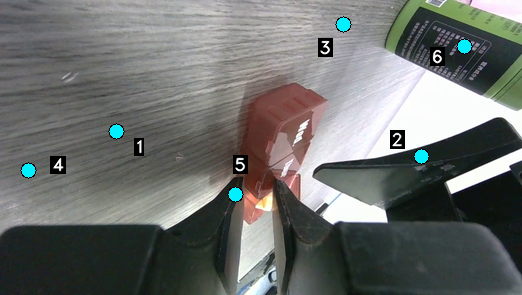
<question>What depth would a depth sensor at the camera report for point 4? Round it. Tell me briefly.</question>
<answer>From the lens, point 4 is about 7 centimeters away.</answer>
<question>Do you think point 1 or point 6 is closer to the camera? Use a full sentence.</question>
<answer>Comparing point 1 and point 6, the smaller distance from the camera belongs to point 1.</answer>
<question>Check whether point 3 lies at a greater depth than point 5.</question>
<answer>Yes</answer>
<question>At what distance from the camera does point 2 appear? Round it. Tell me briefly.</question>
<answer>By my estimate, point 2 is 17 centimeters from the camera.</answer>
